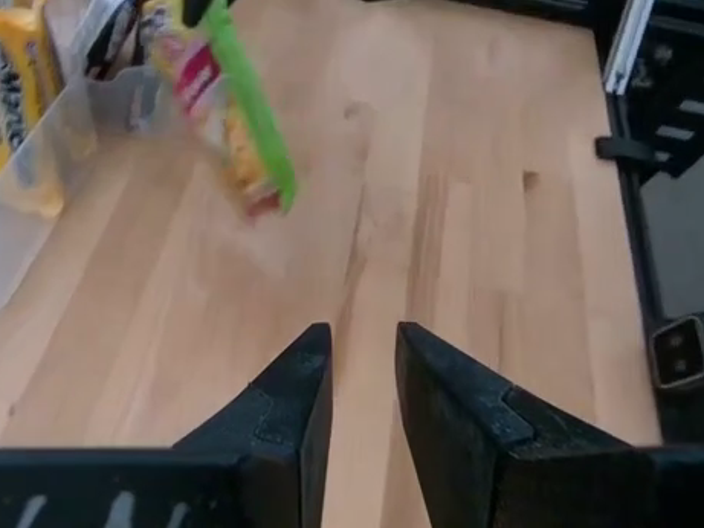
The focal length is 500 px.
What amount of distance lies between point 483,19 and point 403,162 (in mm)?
255

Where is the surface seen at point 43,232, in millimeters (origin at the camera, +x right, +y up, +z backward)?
(-228, 23, -350)

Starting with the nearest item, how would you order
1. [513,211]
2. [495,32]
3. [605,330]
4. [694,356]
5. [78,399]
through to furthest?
[78,399] → [694,356] → [605,330] → [513,211] → [495,32]

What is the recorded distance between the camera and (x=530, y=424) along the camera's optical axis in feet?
0.211

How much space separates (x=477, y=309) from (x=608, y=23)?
422 mm

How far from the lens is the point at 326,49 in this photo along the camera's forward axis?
19.94 inches

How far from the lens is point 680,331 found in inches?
13.79

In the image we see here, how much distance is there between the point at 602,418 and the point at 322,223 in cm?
24.3

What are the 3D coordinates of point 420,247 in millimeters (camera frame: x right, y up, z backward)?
(54, 13, -396)

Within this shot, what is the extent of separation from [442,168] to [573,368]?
0.643 ft

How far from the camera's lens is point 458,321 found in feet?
1.207

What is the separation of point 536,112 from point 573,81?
7.4 centimetres

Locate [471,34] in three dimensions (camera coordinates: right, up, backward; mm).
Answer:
(132, 255, -555)

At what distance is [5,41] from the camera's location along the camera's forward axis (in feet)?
0.952

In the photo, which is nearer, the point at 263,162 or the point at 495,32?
the point at 263,162

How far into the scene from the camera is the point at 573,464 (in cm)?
4.6

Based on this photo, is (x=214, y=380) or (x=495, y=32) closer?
(x=214, y=380)

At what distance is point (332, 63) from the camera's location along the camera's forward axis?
497mm

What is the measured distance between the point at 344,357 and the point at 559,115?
1.132 ft

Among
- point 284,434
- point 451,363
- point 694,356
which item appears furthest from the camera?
point 694,356

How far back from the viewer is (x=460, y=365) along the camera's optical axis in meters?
0.084

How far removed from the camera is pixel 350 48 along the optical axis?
513 millimetres

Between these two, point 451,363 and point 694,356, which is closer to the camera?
point 451,363
